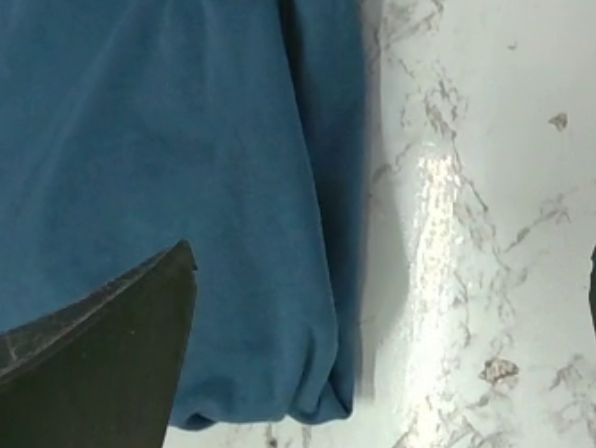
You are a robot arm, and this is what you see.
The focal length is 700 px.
The fingertips would draw even with the cloth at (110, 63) after a forward move of 10.7 cm.
Lining my fingers up with the cloth takes a sideways move of 9.9 cm to the left.
